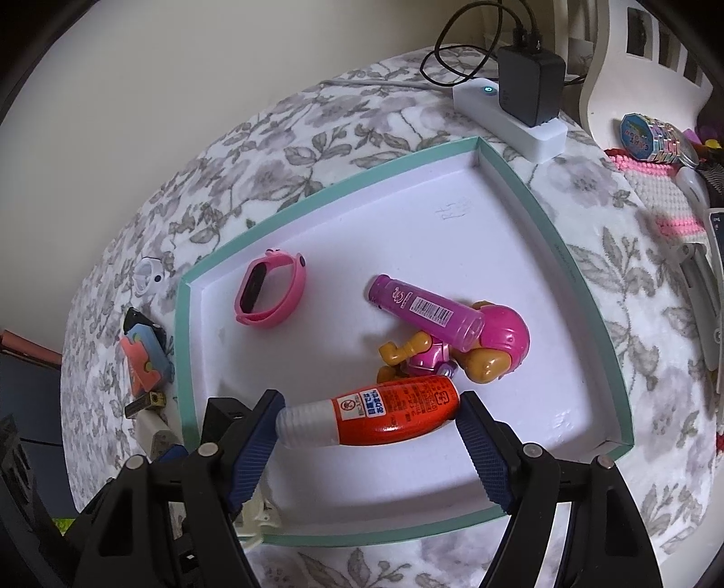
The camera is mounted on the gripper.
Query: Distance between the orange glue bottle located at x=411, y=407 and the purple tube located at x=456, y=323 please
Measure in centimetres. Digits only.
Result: 4.5
